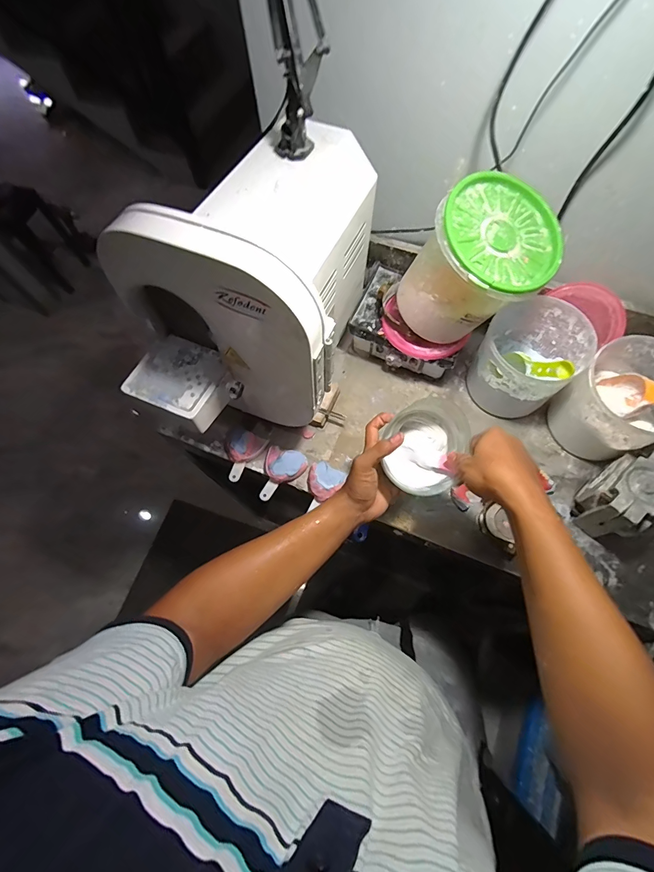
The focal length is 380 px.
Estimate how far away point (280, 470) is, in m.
0.663
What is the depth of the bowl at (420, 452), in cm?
53.7
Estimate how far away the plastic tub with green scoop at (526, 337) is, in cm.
67.0
